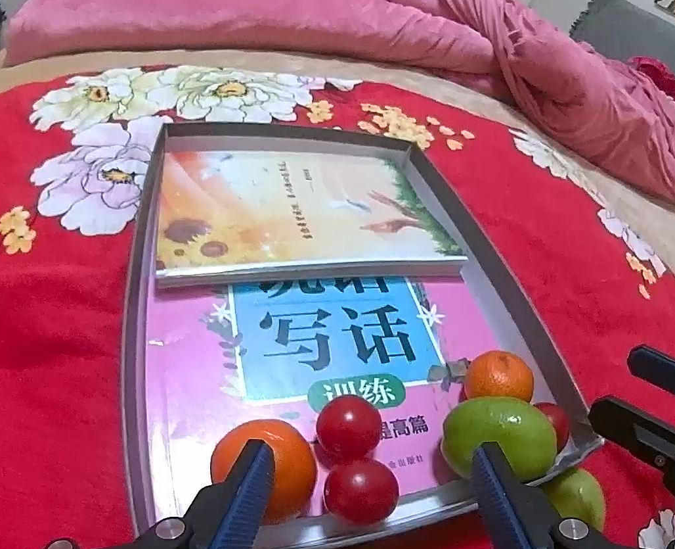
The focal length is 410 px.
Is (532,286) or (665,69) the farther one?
(665,69)

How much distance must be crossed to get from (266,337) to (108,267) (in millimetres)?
105

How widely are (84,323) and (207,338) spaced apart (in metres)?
0.069

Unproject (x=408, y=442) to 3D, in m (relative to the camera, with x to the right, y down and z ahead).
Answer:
(0.034, 0.080, 0.180)

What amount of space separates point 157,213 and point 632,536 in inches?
14.03

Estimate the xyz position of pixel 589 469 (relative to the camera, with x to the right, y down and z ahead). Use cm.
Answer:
(14.9, 11.1, 18.5)

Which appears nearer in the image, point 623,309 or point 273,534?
point 273,534

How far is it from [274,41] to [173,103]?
0.995ft

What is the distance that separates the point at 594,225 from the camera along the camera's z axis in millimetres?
384

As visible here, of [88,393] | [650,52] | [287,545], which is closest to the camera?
[287,545]

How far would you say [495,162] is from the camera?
1.366 ft

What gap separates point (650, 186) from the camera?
618mm

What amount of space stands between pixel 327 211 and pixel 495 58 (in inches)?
25.52

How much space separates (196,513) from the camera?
7.5 centimetres

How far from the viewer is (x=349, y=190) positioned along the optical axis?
309mm

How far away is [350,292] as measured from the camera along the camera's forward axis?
24.0 cm

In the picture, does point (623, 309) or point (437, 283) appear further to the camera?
point (623, 309)

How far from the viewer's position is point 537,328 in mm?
224

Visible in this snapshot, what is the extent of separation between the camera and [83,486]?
0.130 m

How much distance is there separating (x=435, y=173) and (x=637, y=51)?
6.127 feet

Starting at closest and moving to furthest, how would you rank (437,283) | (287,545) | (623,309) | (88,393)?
(287,545)
(88,393)
(437,283)
(623,309)

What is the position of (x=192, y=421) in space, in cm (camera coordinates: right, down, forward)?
(-6.6, 6.2, 16.4)

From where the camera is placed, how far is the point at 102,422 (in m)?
0.153
